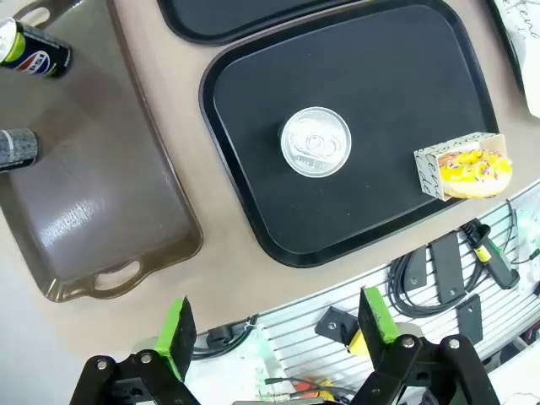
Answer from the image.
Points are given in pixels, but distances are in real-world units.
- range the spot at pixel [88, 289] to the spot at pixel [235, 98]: 31.7 cm
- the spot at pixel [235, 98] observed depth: 31.7 cm
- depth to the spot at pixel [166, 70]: 30.9 cm
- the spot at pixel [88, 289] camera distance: 35.9 cm
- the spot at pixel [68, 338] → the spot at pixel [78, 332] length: 3.9 cm
